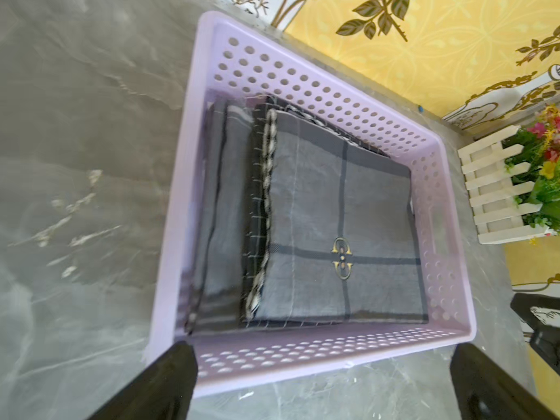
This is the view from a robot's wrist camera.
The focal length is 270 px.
Seen from the camera, point (344, 146) lies at a depth of 30.9 cm.
Point (462, 210) is farther from the camera than the basket seen at (307, 359) by 30.8 cm.
Given point (488, 353) and point (226, 20), the farther one from the lens is point (488, 353).
Of the pair point (211, 354) and point (549, 5), the one farther out is point (549, 5).
From the viewpoint of this photo, point (451, 104) is 55.4 cm away.
The distance separating point (211, 354) and the basket seen at (307, 359) is roughly 6.8 cm.
